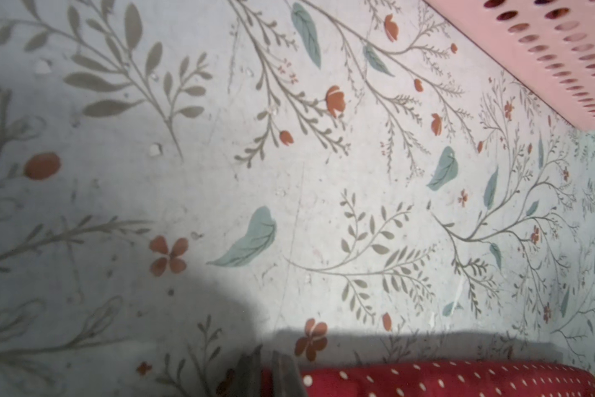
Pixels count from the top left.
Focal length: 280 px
**Please estimate how far the pink basket at x=569, y=20 lies ahead of the gripper tips along its pointing axis.**
10.8 centimetres along the approach axis.

**camera view, up or down, to get the fingers pointed at the pink basket at x=569, y=20**
The answer is up.

**To grab the pink basket at x=569, y=20, do I steer left or right?**
Should be right.

